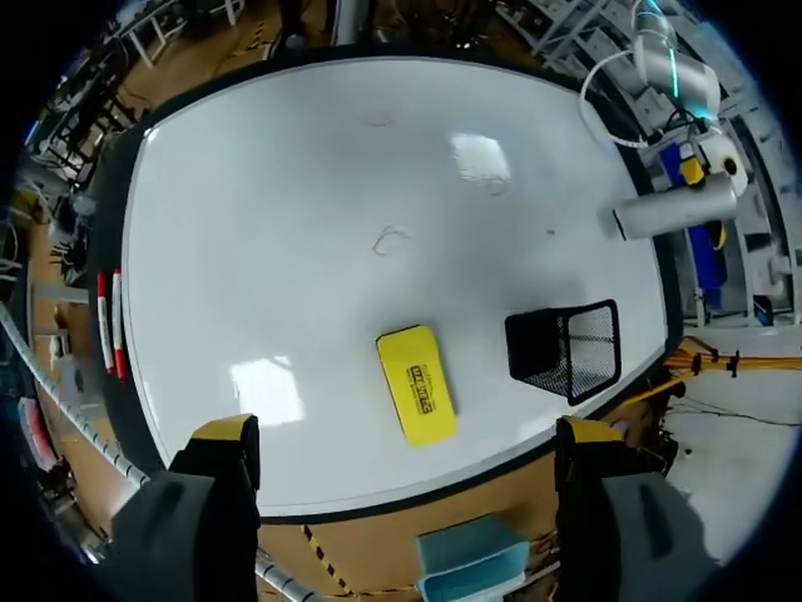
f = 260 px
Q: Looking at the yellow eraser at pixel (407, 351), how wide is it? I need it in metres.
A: 0.049 metres or so.
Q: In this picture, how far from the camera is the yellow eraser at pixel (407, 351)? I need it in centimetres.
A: 22.5 centimetres, roughly.
